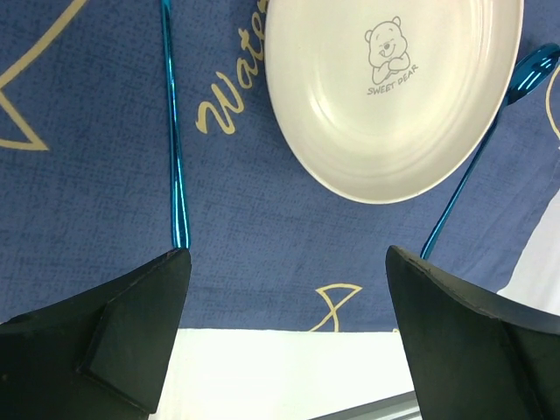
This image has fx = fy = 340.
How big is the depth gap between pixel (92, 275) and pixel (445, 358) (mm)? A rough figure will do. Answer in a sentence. Pixel (92, 275) is farther by 108 mm.
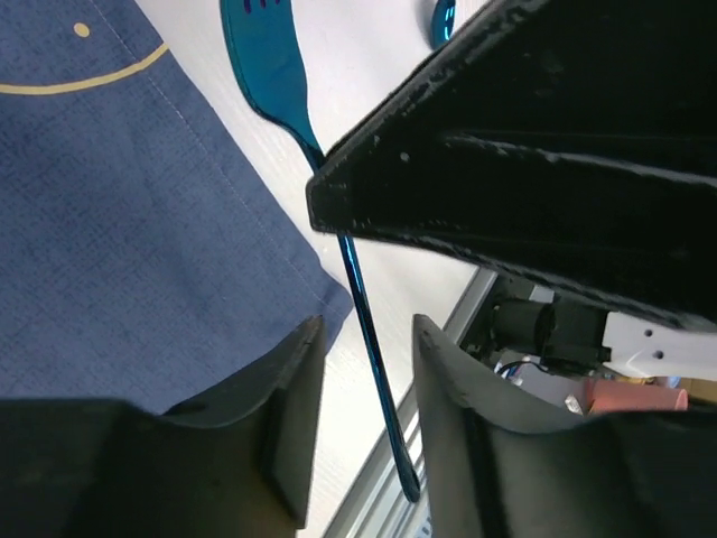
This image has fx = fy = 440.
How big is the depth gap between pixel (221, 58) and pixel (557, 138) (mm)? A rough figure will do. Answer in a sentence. Pixel (221, 58) is farther by 198 mm.
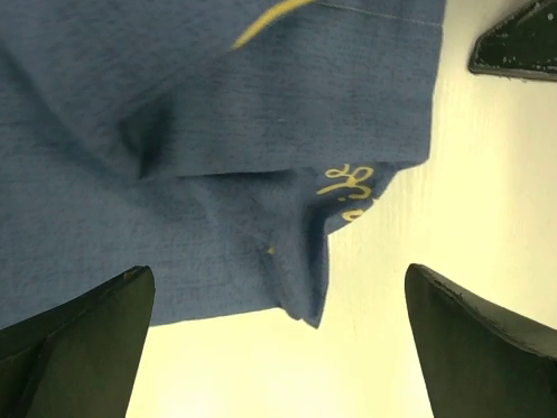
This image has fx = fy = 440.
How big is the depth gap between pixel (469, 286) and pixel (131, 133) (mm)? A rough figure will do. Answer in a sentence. Pixel (469, 286) is farther by 139 mm.
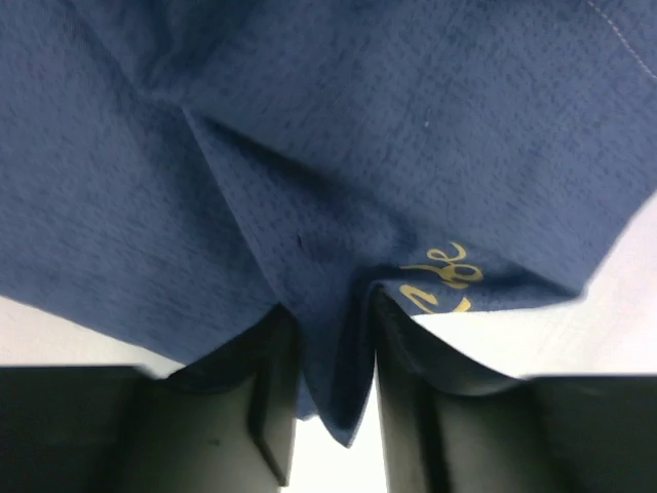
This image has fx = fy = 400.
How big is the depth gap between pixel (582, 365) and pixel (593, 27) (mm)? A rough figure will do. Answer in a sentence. Pixel (582, 365) is farther by 50 mm.
